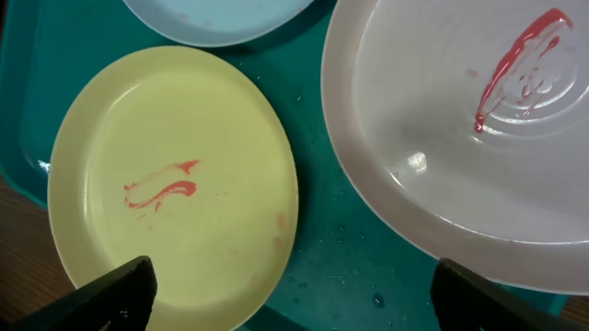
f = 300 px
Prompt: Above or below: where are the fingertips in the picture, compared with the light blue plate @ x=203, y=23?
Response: The fingertips appear below the light blue plate @ x=203, y=23 in the picture.

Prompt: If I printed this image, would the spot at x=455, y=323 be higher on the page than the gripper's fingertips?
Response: No.

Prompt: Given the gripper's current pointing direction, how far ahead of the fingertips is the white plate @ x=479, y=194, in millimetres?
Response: Roughly 54 mm.

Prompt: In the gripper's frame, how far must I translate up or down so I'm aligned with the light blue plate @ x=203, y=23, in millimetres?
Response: It's 74 mm up in the gripper's frame.

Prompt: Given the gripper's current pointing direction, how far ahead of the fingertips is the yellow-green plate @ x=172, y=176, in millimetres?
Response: Roughly 111 mm.

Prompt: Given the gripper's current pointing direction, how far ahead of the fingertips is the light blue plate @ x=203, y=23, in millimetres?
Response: Roughly 137 mm.

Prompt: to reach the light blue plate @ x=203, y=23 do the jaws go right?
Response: no

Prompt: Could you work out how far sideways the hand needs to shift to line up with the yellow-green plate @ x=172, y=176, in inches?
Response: 3 in to the left.

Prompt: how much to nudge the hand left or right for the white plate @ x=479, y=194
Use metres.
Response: About 0.09 m to the right.

